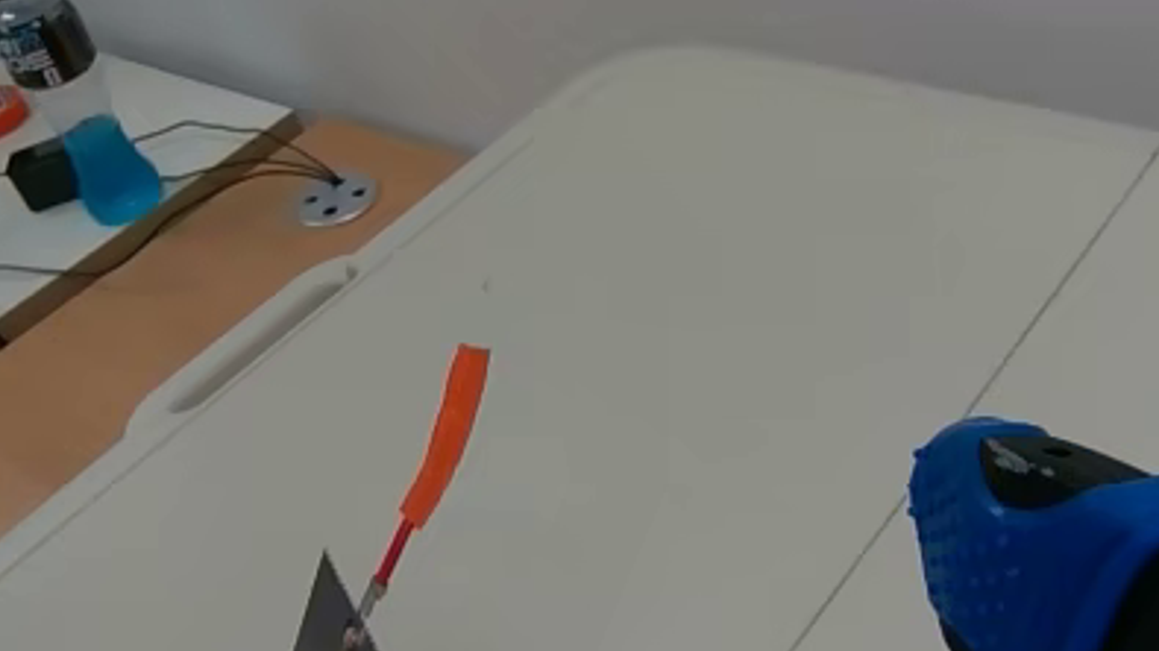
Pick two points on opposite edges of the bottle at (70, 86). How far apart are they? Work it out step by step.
Physical size ≈ 5.6 cm
Opposite edges: (37, 103), (100, 72)
Size in pixels = sqrt((100 - 37)^2 + (103 - 72)^2) = 70 px
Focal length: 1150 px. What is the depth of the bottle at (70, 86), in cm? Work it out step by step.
Distance from the camera = focal length * physical size / size in pixels = 1150 * 5.6 / 70 = 92.0 cm
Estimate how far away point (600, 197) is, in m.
0.513
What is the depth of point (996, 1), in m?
0.605
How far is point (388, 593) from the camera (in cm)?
38.1
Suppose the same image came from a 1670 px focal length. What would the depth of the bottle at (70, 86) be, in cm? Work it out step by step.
Distance from the camera = focal length * physical size / size in pixels = 1670 * 5.6 / 70 = 133.6 cm
